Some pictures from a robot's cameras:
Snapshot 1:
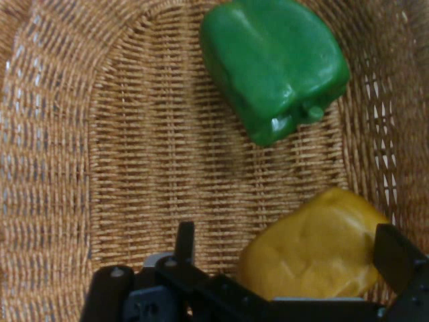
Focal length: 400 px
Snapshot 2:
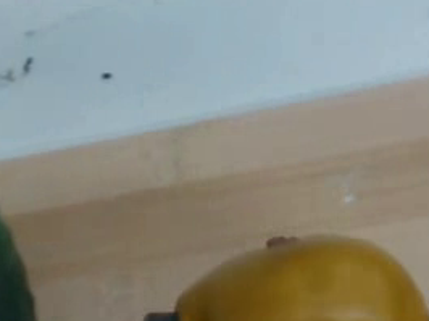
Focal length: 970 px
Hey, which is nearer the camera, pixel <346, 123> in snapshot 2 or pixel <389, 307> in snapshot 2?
pixel <389, 307> in snapshot 2

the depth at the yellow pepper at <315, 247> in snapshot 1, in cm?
19.0

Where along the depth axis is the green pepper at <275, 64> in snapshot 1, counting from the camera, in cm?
19.8

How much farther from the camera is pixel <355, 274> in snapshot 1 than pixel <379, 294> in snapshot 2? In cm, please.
2.8

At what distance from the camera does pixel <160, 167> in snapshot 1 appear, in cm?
26.4

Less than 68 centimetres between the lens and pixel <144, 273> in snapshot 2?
yes

